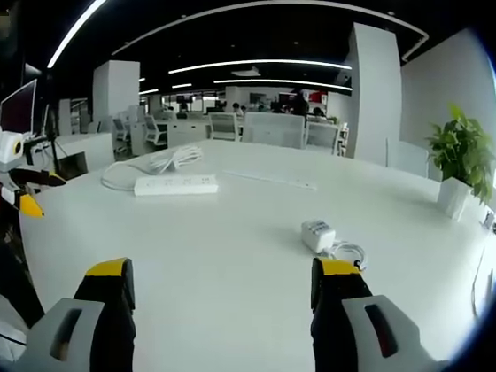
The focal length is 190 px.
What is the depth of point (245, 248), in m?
0.27
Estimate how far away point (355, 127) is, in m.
2.06
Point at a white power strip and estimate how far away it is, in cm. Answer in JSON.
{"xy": [166, 184], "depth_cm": 43.1}
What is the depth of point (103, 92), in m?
3.83
